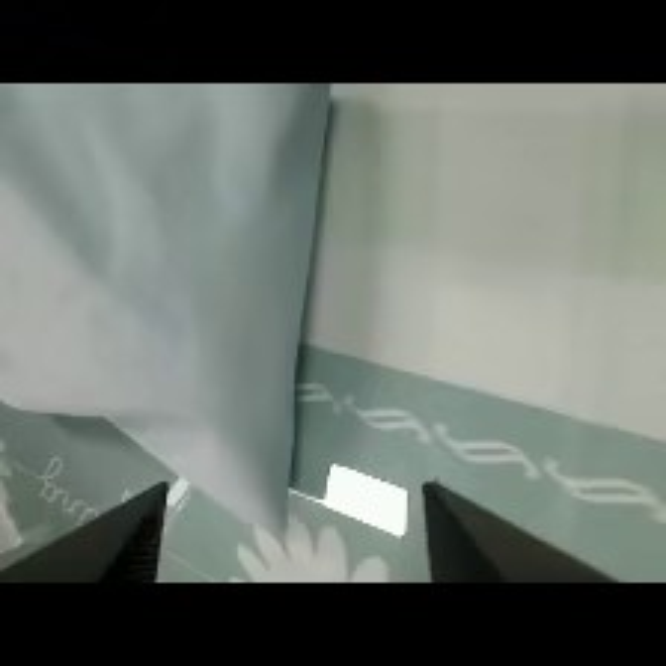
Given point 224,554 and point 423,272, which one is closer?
point 423,272

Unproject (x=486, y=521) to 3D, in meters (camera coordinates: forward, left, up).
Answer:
(0.164, -0.047, -0.037)

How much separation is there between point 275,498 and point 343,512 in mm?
29

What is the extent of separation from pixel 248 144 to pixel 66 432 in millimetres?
222

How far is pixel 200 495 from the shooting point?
0.316m

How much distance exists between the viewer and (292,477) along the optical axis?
10.75 inches

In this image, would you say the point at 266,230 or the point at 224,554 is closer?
the point at 266,230

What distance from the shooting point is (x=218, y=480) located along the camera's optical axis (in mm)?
266

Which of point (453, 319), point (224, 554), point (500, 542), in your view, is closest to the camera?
point (500, 542)

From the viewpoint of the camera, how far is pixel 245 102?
0.216m

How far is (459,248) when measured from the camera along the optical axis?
198mm

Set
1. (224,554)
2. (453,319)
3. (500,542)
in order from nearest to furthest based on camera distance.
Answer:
(500,542), (453,319), (224,554)

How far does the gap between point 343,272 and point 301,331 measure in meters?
0.030

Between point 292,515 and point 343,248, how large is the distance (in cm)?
11.4

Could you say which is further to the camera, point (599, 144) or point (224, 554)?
point (224, 554)

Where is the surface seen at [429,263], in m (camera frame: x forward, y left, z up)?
(0.206, -0.042, 0.032)

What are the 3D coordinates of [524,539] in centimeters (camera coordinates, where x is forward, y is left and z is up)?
(15.2, -5.3, -3.8)

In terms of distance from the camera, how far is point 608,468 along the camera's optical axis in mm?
188

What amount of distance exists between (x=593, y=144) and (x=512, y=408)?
76mm

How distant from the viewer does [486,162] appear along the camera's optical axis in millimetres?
186

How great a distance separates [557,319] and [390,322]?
0.053 meters

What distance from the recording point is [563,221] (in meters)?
0.178

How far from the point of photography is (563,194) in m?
0.176
